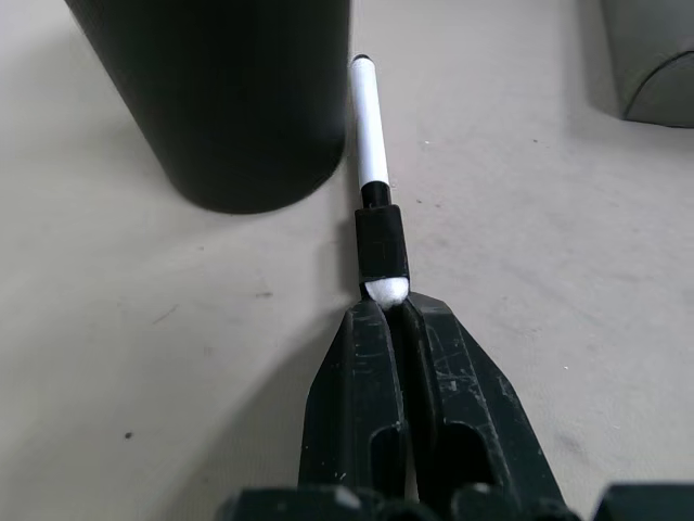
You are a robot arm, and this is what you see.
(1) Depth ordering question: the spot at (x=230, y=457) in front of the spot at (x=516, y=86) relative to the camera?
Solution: Yes.
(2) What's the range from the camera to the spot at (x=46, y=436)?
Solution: 0.095 m.
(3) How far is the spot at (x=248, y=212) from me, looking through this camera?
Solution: 0.131 m.
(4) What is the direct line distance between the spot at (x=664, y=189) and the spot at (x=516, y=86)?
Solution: 0.064 m.
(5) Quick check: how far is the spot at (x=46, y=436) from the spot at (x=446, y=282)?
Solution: 0.102 m.
